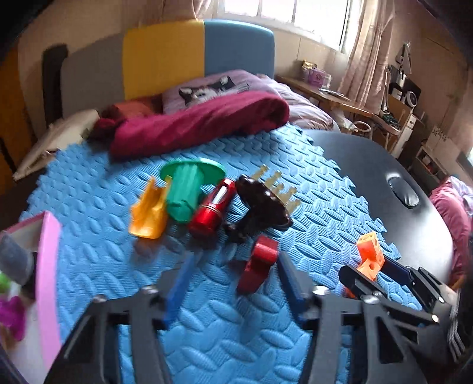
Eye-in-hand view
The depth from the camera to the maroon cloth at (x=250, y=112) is 25.8 centimetres.
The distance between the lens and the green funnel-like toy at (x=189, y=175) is 16.8 centimetres.
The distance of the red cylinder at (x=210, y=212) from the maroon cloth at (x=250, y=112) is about 19.0 centimetres.
